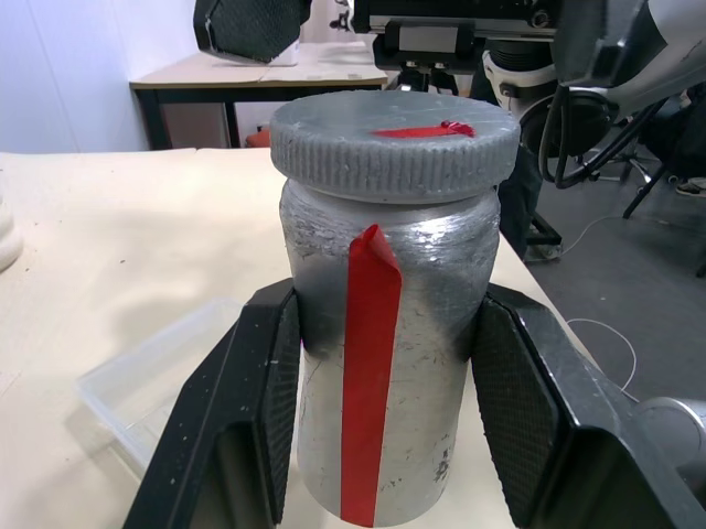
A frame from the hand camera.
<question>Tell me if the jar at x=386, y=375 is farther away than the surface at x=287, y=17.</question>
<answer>Nope.</answer>
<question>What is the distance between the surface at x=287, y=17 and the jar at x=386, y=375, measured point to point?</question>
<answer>Roughly 9.3 cm.</answer>
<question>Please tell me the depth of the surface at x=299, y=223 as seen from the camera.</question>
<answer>Roughly 7.8 cm.</answer>
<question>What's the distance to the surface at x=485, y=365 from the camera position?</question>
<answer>Its depth is about 8.6 cm.</answer>
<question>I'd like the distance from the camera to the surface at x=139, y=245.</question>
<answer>The depth is 45.2 cm.</answer>
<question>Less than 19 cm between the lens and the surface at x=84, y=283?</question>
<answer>Nope.</answer>
